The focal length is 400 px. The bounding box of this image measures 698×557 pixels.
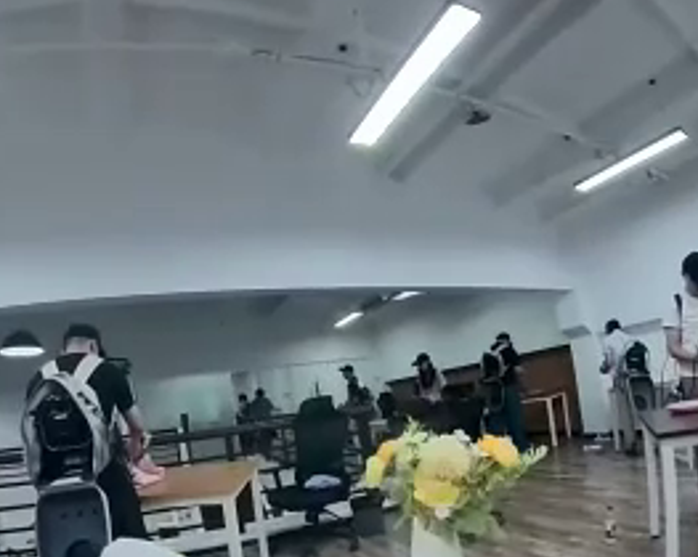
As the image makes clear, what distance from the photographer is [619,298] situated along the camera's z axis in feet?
14.942

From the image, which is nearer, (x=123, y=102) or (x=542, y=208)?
(x=123, y=102)

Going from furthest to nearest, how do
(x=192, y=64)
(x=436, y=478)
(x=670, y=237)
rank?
(x=670, y=237)
(x=192, y=64)
(x=436, y=478)

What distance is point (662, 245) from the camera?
415.9cm

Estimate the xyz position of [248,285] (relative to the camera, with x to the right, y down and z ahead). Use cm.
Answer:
(-84.8, 4.0, 337.2)

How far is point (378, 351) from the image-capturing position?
5021 millimetres

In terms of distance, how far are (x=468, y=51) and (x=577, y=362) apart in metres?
3.874

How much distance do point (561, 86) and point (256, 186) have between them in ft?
9.350

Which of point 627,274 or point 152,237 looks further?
point 627,274

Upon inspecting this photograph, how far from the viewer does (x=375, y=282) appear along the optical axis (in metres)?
3.945

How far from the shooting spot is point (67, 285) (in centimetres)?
271.8

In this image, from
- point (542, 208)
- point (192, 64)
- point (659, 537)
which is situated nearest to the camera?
point (659, 537)

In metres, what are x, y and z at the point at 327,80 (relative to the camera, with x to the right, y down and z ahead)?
(-0.150, -1.600, 3.238)

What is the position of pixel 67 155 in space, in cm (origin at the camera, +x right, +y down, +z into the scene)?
(-230.6, -115.3, 299.5)

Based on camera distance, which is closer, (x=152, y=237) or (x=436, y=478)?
(x=436, y=478)

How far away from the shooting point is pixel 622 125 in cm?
379.0

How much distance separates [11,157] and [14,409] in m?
2.720

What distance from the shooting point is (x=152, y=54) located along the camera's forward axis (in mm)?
2662

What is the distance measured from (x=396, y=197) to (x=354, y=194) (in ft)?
1.651

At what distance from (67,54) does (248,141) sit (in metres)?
1.696

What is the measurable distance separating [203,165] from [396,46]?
1.864 meters

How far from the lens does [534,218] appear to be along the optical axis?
5.269m

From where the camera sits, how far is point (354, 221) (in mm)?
4031
